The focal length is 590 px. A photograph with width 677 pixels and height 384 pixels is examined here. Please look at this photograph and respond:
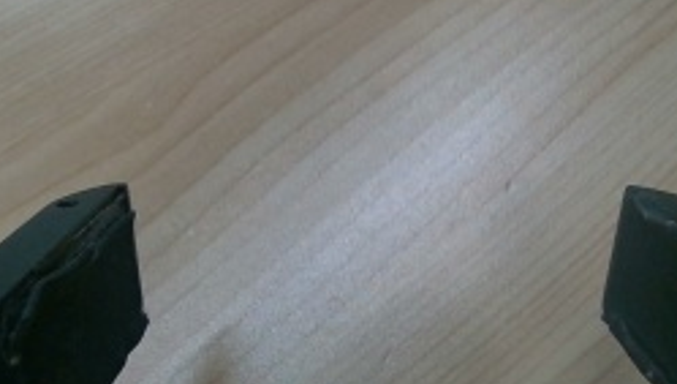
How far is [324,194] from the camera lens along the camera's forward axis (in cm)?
13.9

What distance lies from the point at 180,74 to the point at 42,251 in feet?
0.296

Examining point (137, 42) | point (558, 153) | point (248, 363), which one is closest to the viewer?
point (248, 363)

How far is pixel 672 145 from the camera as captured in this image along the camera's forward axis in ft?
0.472

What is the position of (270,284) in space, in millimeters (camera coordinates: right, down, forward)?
(-15, 20, 129)

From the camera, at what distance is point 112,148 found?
0.147 m

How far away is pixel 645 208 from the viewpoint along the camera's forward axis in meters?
0.090

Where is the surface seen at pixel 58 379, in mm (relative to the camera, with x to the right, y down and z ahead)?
(-37, 24, 75)

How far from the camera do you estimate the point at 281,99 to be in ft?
0.503

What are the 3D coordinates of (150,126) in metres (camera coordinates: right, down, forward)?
(-0.047, -0.016, 0.150)

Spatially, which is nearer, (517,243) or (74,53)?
(517,243)

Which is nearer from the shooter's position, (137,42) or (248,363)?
(248,363)

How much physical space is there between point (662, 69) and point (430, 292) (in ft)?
0.289

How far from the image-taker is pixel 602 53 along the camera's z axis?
15.8cm

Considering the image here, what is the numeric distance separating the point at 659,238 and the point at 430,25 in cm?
9.6

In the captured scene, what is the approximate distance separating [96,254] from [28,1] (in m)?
0.120

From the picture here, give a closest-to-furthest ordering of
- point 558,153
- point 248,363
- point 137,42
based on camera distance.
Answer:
point 248,363 → point 558,153 → point 137,42

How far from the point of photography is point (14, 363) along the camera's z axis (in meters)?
0.067

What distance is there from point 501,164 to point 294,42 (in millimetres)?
64

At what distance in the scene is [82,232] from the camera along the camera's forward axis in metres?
0.085

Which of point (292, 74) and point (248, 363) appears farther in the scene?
point (292, 74)

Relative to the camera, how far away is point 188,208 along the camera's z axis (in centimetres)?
13.9

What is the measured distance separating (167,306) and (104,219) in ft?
0.138
